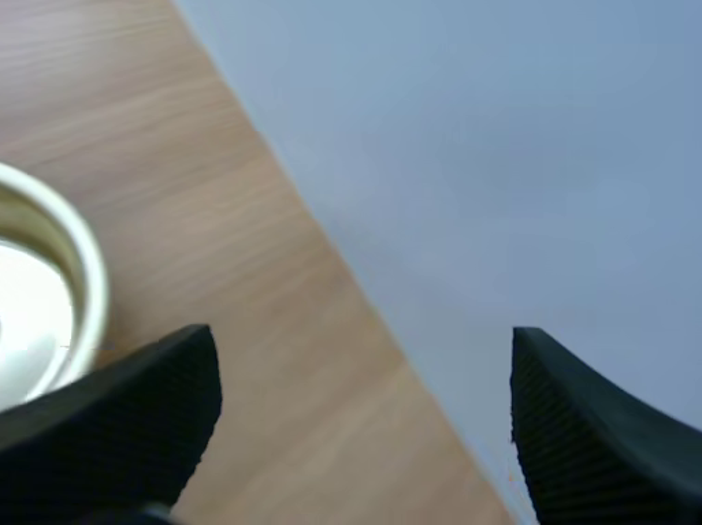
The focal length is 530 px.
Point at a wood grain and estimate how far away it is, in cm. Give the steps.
Pixel: (107, 101)
Endpoints: (110, 330), (301, 205)
Size in pixels = sqrt((301 - 110)**2 + (330 - 205)**2) = 228 px
Actual size ~ 15.0 cm
Depth = focal length * actual size / size in pixels = 530 * 15.0 / 228 = 34.9 cm
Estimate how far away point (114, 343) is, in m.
0.323
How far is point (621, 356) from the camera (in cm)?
22.1
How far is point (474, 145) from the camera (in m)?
0.231
